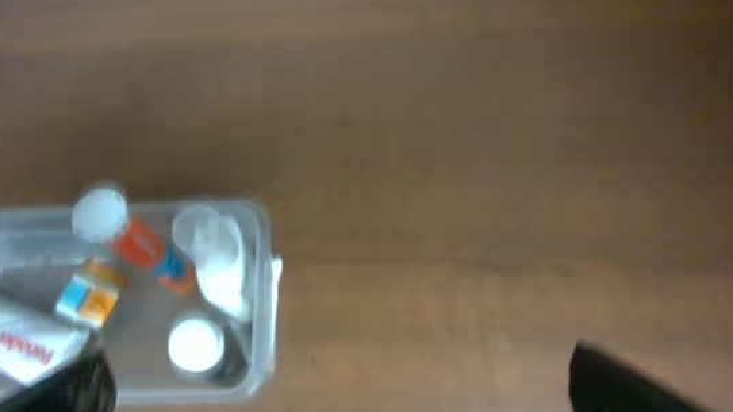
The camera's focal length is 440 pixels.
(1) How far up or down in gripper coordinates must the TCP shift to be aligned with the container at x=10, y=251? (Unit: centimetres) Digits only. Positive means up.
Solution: -12.1
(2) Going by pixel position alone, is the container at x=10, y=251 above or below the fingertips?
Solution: above
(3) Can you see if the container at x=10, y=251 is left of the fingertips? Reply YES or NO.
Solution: YES
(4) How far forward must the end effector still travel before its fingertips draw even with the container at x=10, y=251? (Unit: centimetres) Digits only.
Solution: 26.9
